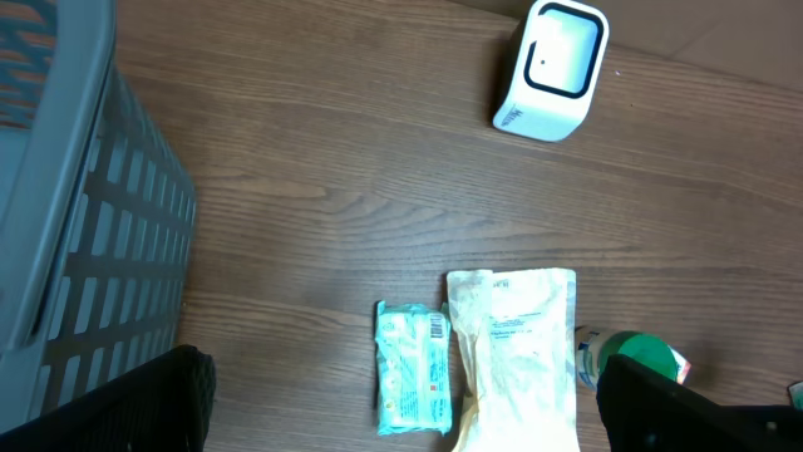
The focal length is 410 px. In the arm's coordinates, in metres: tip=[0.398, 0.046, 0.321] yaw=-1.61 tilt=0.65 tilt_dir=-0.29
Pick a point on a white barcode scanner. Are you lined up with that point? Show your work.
White barcode scanner: pixel (558, 42)
Going straight down, the gripper lands at: (341, 312)
Gap right in the image ≈ 0.206 m
Gap up in the image ≈ 0.274 m
Image right, in the arm's axes = (cos(yaw), sin(yaw)) = (cos(-1.61), sin(-1.61)) = (-0.039, -0.999)
Image up, in the arm's axes = (-sin(yaw), cos(yaw)) = (0.999, -0.039)
Move = gap right * image right + gap up * image up = 0.206 * (-0.039, -0.999) + 0.274 * (0.999, -0.039) = (0.266, -0.216) m
Goal = tip + move = (0.398, 0.046) + (0.266, -0.216) = (0.664, -0.170) m
Length of the move = sqrt(0.266^2 + (-0.216)^2) = 0.343 m
Lined up (within 0.02 m)? 0.343 >= 0.02, so no
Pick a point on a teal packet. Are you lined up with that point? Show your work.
Teal packet: pixel (414, 327)
Going straight down, the gripper lands at: (341, 312)
Gap right in the image ≈ 0.072 m
Gap up in the image ≈ -0.013 m
Image right, in the arm's axes = (cos(yaw), sin(yaw)) = (cos(-1.61), sin(-1.61)) = (-0.039, -0.999)
Image up, in the arm's axes = (-sin(yaw), cos(yaw)) = (0.999, -0.039)
Move = gap right * image right + gap up * image up = 0.072 * (-0.039, -0.999) + (-0.013) * (0.999, -0.039) = (-0.016, -0.071) m
Goal = tip + move = (0.398, 0.046) + (-0.016, -0.071) = (0.382, -0.025) m
Length of the move = sqrt((-0.016)^2 + (-0.071)^2) = 0.073 m
Lined up (within 0.02 m)? 0.073 >= 0.02, so no
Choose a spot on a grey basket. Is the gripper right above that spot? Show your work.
Grey basket: pixel (98, 192)
Going straight down, the gripper lands at: (341, 312)
Gap right in the image ≈ -0.121 m
Gap up in the image ≈ 0.061 m
Image right, in the arm's axes = (cos(yaw), sin(yaw)) = (cos(-1.61), sin(-1.61)) = (-0.039, -0.999)
Image up, in the arm's axes = (-sin(yaw), cos(yaw)) = (0.999, -0.039)
Move = gap right * image right + gap up * image up = -0.121 * (-0.039, -0.999) + 0.061 * (0.999, -0.039) = (0.066, 0.118) m
Goal = tip + move = (0.398, 0.046) + (0.066, 0.118) = (0.464, 0.164) m
Length of the move = sqrt(0.066^2 + 0.118^2) = 0.135 m
Lined up (within 0.02 m)? 0.135 >= 0.02, so no
